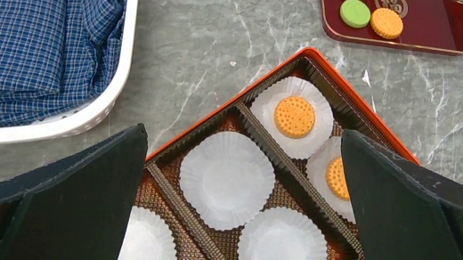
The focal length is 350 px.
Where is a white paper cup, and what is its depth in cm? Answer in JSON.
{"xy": [290, 87], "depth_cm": 41.2}
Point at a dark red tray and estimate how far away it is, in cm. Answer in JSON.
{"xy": [439, 28], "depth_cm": 52.2}
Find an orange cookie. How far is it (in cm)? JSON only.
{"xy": [295, 115], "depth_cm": 39.9}
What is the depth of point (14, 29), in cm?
33.2
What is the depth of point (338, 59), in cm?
46.2
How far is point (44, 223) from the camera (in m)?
0.08
